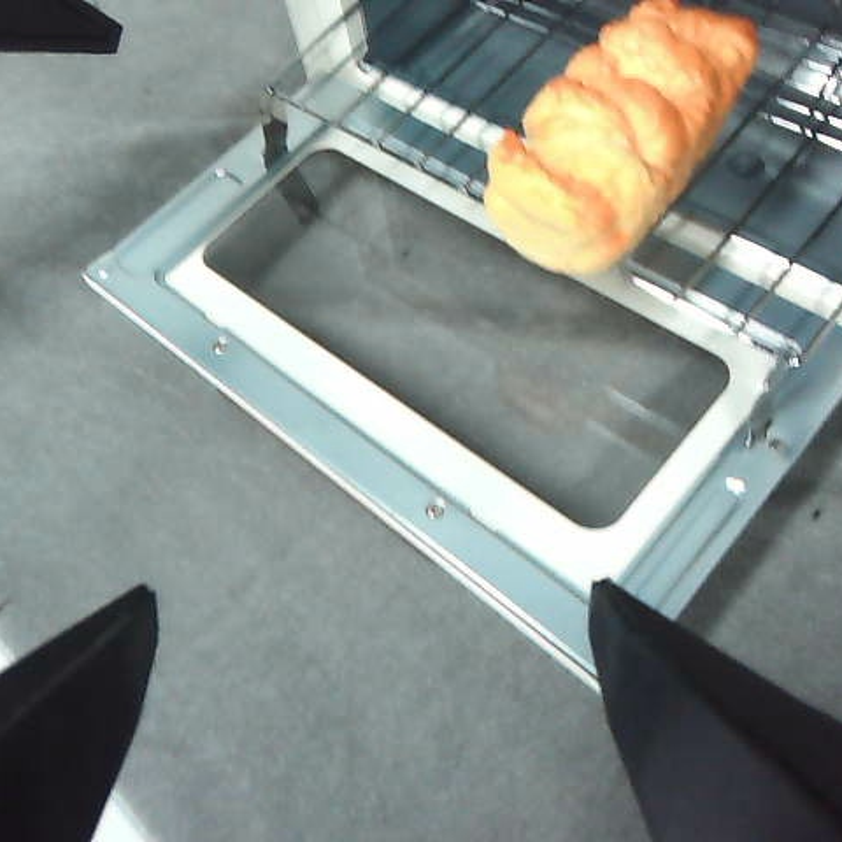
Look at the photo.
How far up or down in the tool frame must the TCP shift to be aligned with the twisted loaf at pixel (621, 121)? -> 0.069 metres up
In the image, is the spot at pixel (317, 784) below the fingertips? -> yes
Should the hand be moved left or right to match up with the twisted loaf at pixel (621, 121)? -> right
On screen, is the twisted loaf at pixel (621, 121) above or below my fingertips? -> above
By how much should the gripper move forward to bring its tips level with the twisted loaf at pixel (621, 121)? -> 0.164 metres
